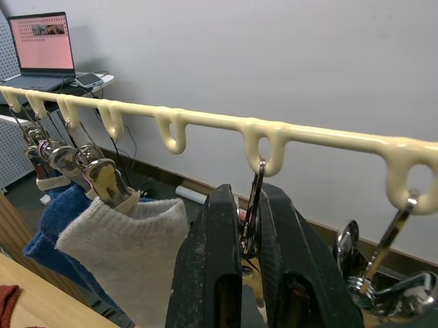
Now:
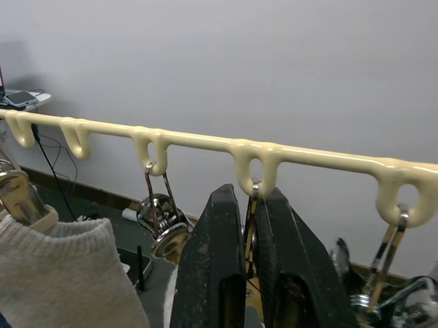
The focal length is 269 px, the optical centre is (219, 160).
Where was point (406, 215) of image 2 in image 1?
on the gripper
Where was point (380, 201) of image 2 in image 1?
on the gripper
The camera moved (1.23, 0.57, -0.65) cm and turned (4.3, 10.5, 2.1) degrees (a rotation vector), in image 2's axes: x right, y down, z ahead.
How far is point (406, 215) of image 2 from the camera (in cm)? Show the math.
In image 1: it moves with the camera, so can't triangulate
Depth ≈ 7.7 cm
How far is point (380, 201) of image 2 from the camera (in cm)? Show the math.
In image 1: it moves with the camera, so can't triangulate
Depth ≈ 7.8 cm
